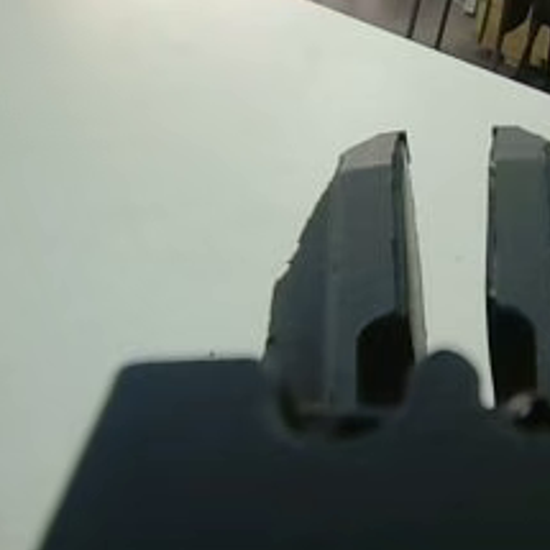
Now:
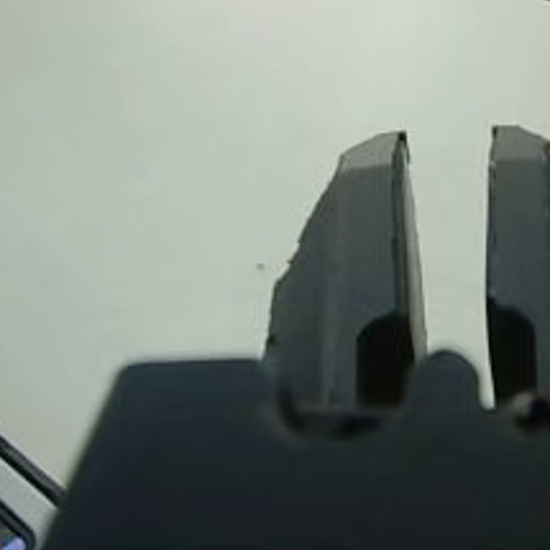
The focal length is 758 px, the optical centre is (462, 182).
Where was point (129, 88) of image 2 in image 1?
[81, 177]
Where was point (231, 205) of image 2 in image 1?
[183, 293]
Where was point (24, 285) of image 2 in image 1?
out of view
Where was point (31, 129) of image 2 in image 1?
out of view
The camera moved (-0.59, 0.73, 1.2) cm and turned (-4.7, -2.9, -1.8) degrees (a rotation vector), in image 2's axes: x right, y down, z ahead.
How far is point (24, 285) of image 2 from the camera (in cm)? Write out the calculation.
In image 1: out of view, so can't triangulate
Depth by eye ≈ 26.5 cm
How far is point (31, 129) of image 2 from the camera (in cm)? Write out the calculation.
In image 1: out of view, so can't triangulate
Depth by eye ≈ 34.3 cm
